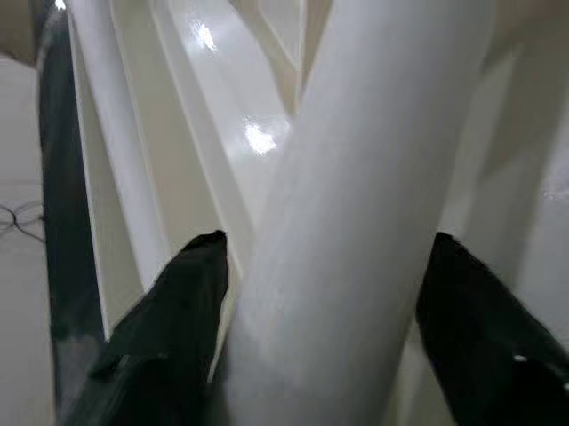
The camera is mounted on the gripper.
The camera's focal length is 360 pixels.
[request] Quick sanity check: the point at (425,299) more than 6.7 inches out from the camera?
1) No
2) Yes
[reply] 1
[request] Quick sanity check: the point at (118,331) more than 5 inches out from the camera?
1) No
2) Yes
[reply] 1
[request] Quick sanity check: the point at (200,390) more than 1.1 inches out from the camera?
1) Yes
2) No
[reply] 1
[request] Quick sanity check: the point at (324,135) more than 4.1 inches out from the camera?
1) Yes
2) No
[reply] 2
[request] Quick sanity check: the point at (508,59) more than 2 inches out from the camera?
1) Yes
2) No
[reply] 1
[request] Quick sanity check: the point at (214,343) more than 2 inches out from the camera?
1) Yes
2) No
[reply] 1
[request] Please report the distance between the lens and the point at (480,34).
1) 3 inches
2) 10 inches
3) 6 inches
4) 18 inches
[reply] 1
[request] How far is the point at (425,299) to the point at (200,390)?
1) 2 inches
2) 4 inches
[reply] 1
